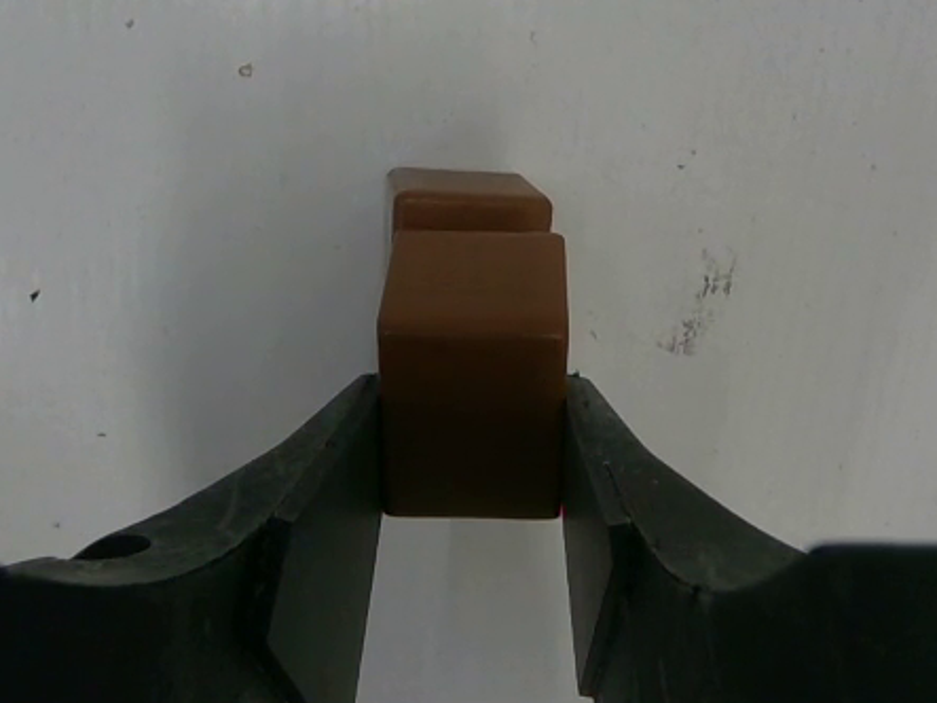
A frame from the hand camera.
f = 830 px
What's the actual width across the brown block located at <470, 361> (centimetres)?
That'd be about 2.8 centimetres.
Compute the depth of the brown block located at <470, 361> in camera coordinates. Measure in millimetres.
Estimated at 126 millimetres.
